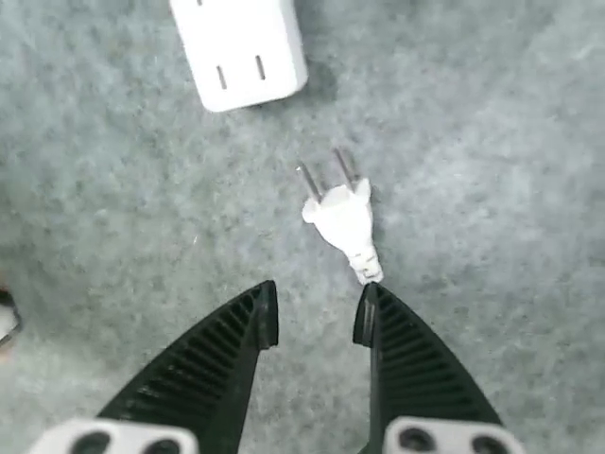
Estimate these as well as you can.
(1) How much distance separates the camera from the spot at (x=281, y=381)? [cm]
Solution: 19.9
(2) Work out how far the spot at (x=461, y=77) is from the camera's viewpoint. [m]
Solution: 0.126
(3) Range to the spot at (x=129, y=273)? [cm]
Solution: 18.5
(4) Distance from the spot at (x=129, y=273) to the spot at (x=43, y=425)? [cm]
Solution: 14.1
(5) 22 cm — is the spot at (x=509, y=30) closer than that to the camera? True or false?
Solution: True
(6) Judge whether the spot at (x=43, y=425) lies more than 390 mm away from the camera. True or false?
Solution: False
